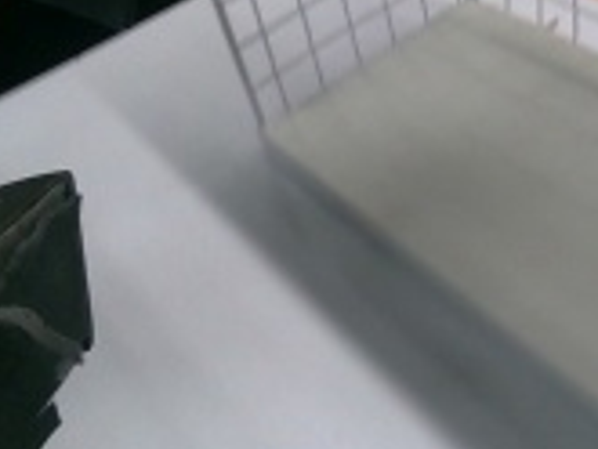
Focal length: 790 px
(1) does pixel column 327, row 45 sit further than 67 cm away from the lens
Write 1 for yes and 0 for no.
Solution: 0
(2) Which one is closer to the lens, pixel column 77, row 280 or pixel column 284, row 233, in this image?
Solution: pixel column 77, row 280
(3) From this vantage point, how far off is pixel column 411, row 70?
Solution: 41.4 cm
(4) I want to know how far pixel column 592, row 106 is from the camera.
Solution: 36.0 cm
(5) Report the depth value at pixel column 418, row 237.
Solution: 33.4 cm
